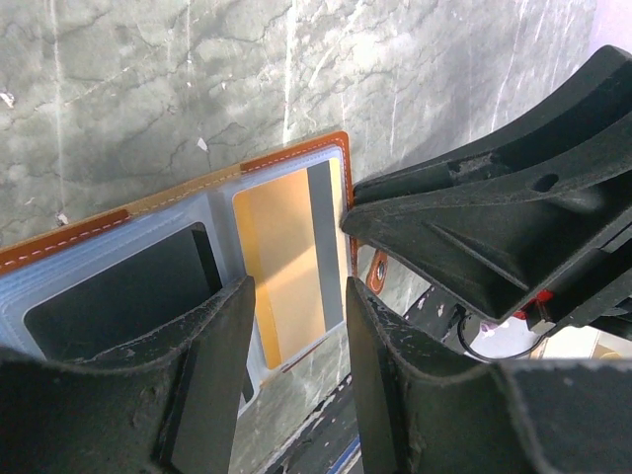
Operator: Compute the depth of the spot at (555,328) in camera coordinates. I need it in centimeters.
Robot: About 15.9 cm from the camera.
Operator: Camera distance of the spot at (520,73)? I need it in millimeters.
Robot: Maybe 316 mm.
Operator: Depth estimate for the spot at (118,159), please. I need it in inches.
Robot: Maybe 4.4 in.
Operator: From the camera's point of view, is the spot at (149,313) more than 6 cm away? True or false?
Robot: true
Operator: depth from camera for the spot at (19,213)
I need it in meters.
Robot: The depth is 0.098 m.
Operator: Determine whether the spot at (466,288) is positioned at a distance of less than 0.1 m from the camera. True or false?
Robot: false
